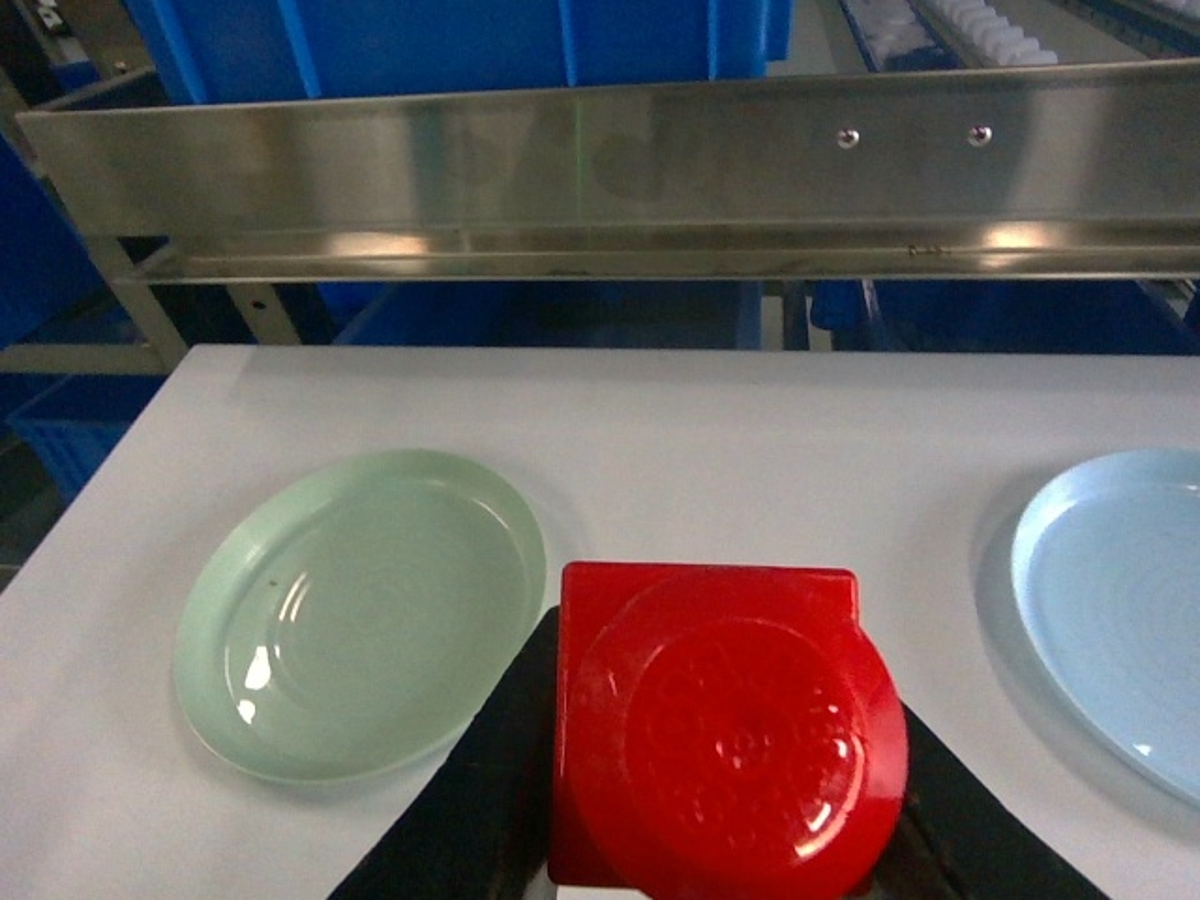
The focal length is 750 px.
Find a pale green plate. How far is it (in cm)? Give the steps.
Pixel: (364, 610)
Endpoints: (252, 773), (462, 457)
Size in the image = √((462 − 252)² + (773 − 457)²) = 379 px
True size ≈ 17.8 cm
Distance = focal length × true size ÷ size in the image = 750 × 17.8 ÷ 379 = 35.2 cm
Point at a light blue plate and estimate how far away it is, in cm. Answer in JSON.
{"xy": [1107, 544], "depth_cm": 35.3}
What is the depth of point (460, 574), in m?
0.378
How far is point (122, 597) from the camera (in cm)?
39.6
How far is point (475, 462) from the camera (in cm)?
43.4
